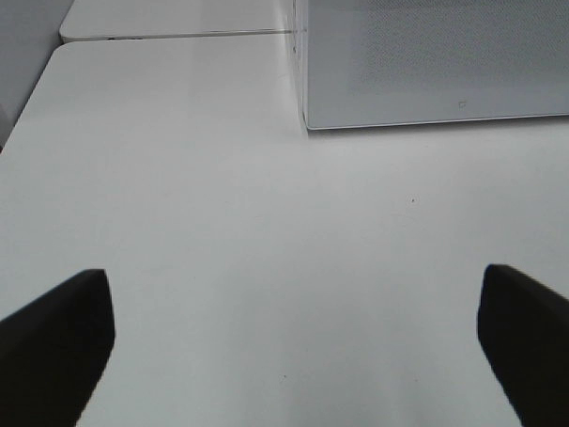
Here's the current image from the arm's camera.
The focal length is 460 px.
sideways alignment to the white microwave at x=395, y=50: 0.100 metres to the right.
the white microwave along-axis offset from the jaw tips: 0.365 metres.
